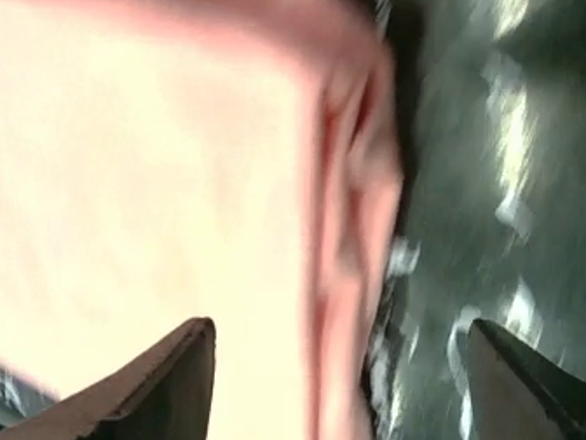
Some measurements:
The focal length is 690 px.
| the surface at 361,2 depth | 6.5 inches. |
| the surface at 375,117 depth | 6.6 inches. |
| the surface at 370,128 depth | 6.7 inches. |
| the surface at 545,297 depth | 7.1 inches. |
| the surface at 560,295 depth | 6.9 inches. |
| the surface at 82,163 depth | 9.2 inches. |
